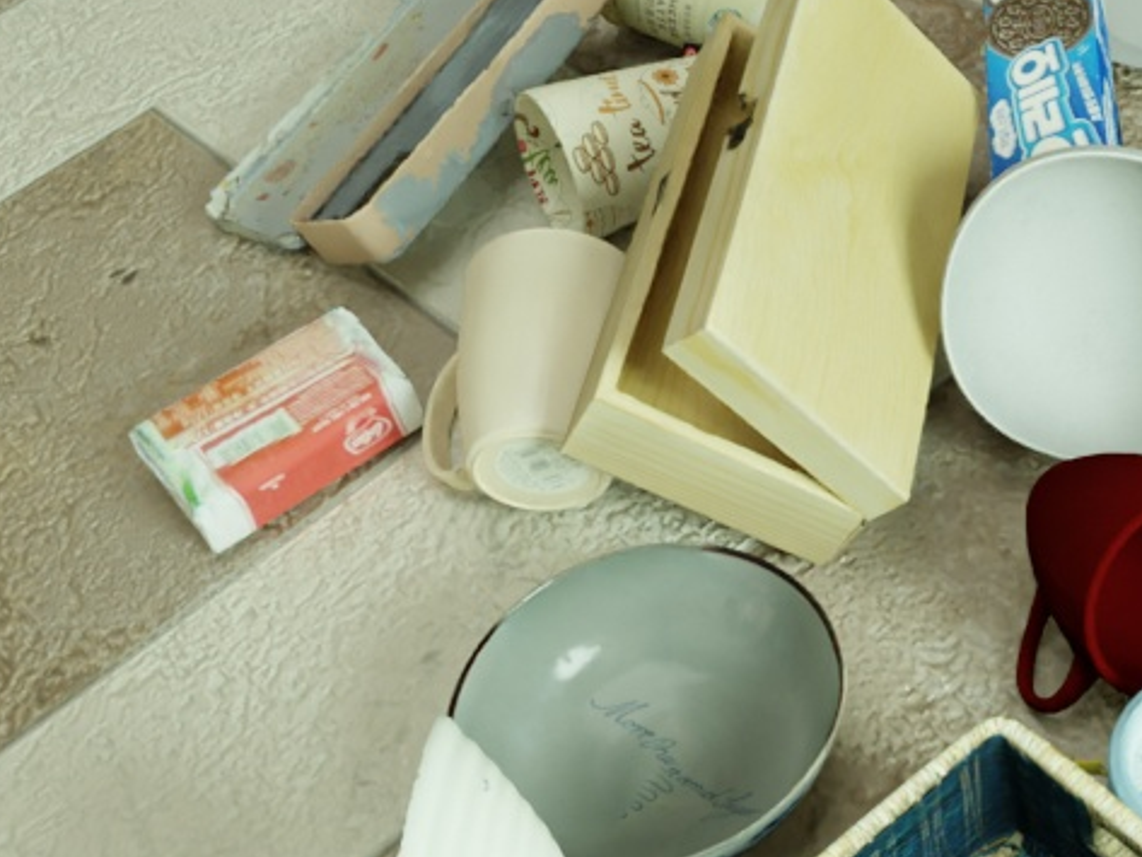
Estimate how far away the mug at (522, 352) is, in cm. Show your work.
Edge pixels: (531, 228), (514, 509)
True size ≈ 12.4 cm
Apparent size = sqrt((531 - 514)^2 + (509 - 228)^2) = 282 px
Focal length ≈ 2220 px
Distance = focal length * true size / apparent size = 2220 * 12.4 / 282 = 97.6 cm
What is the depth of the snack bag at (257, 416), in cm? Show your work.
Edge pixels: (169, 494), (392, 358)
True size ≈ 11.8 cm
Apparent size = sqrt((392 - 169)^2 + (494 - 358)^2) = 261 px
Distance = focal length * true size / apparent size = 2220 * 11.8 / 261 = 100.4 cm
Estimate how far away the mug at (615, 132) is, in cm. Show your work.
Edge pixels: (606, 71), (606, 236)
True size ≈ 8.3 cm
Apparent size = 236 - 71 = 165 px
Distance = focal length * true size / apparent size = 2220 * 8.3 / 165 = 111.7 cm
